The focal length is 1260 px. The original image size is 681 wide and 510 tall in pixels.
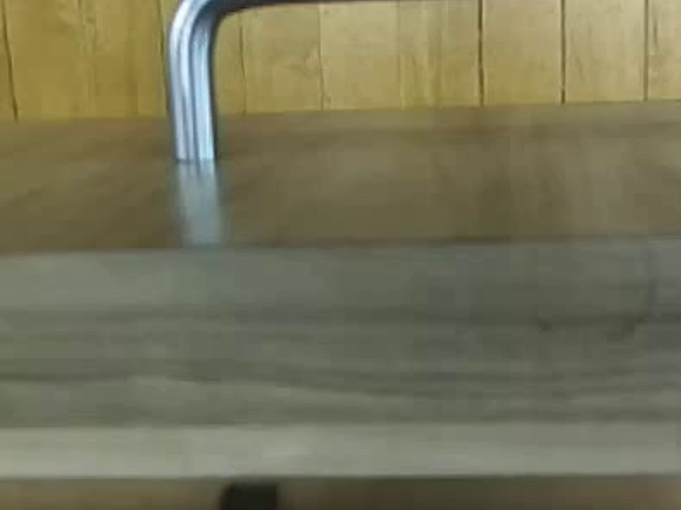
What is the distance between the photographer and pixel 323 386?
0.13 meters

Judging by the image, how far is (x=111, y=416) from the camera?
12.9 centimetres

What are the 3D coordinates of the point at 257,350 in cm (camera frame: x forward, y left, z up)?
(12.6, 0.8, -1.0)

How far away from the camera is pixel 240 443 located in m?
0.13

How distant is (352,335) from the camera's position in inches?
4.92

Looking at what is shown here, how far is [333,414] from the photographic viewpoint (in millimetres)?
127

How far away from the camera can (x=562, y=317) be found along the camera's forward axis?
0.403 feet

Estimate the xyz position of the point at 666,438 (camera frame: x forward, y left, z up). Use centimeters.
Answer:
(12.5, -3.3, -1.8)

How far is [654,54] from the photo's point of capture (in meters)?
0.88

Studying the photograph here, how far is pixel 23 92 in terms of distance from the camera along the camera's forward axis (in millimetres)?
885

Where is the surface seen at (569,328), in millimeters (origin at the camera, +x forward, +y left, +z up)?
(123, -22, -7)

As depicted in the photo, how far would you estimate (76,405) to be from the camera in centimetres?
12.9
